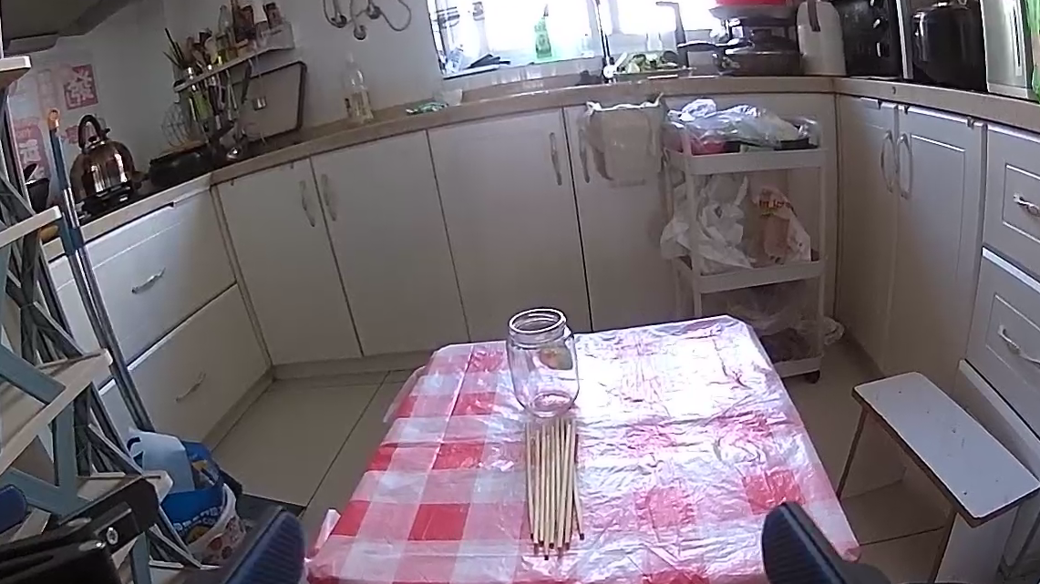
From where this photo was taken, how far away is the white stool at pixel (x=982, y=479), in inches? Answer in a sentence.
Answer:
From the viewpoint of this photo, the white stool at pixel (x=982, y=479) is 24.8 inches away.
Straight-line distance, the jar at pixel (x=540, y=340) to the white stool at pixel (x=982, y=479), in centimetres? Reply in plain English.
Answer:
Straight-line distance, the jar at pixel (x=540, y=340) to the white stool at pixel (x=982, y=479): 69.6 centimetres.
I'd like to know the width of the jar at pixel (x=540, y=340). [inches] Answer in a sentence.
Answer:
The physical width of the jar at pixel (x=540, y=340) comes out to 3.3 inches.
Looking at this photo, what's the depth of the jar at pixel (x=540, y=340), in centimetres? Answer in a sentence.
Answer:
From where the picture was taken, the jar at pixel (x=540, y=340) is about 65.3 centimetres away.
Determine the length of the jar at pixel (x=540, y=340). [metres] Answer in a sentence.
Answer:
The true length of the jar at pixel (x=540, y=340), not its pixel size, is 0.133 metres.
